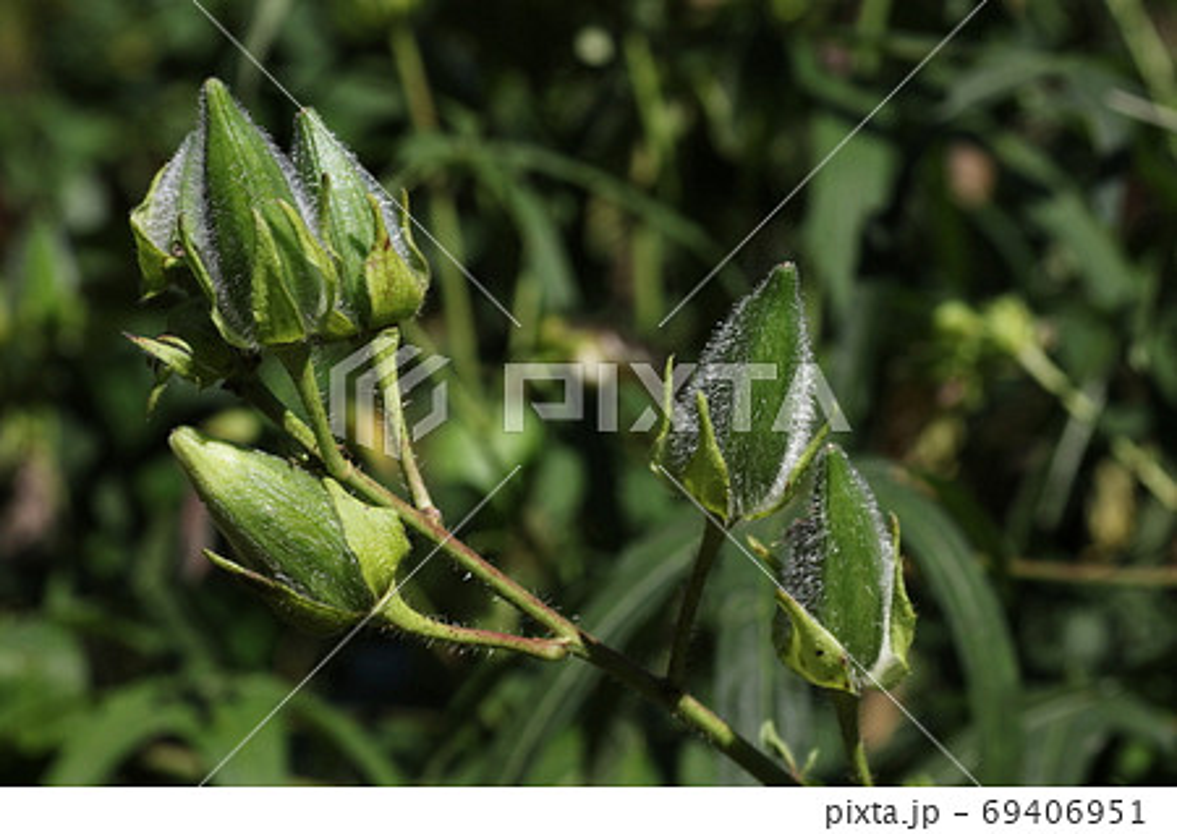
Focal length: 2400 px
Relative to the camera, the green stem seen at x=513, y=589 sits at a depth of 0.262 m.
